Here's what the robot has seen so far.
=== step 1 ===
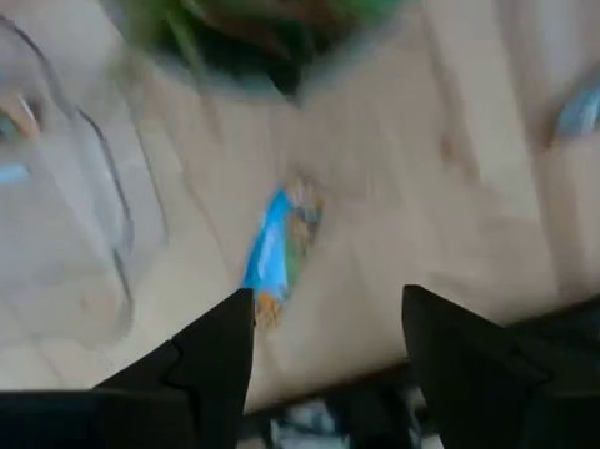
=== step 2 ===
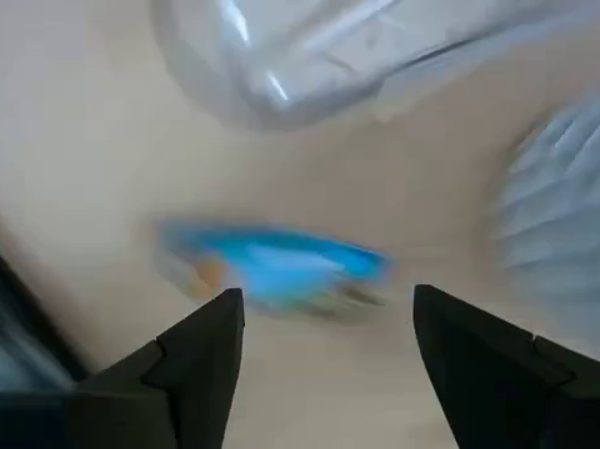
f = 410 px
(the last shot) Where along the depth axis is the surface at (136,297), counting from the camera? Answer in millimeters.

232 mm.

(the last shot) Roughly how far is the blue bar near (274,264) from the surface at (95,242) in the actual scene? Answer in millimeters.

102 mm.

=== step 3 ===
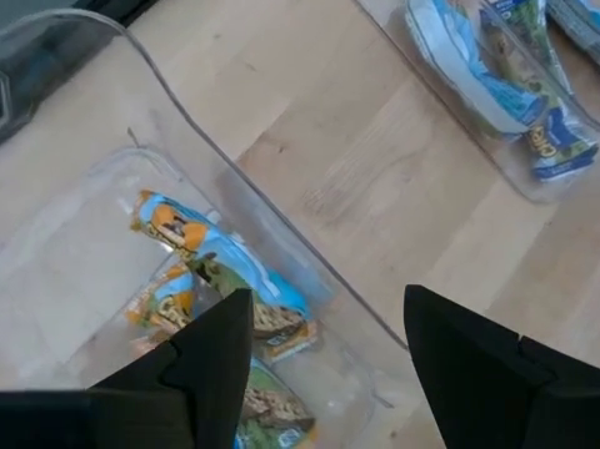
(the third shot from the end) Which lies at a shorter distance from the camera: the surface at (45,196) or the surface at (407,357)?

The surface at (45,196).

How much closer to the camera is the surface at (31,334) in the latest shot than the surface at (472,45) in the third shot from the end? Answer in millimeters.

55 mm.

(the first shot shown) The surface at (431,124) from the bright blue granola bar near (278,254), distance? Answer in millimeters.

148 mm.

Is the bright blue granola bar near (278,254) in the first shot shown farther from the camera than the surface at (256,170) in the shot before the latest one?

Yes.

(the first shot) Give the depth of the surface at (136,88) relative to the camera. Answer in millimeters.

280 mm.

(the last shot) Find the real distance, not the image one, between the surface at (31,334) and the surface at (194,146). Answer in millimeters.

144 mm.

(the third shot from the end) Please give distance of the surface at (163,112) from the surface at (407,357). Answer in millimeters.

276 mm.

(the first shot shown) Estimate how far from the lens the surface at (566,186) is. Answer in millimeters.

307 mm.

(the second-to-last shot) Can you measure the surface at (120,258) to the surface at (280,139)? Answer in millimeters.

113 mm.

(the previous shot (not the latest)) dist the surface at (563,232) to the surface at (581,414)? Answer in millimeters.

204 mm.

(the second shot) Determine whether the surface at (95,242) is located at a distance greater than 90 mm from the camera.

Yes.

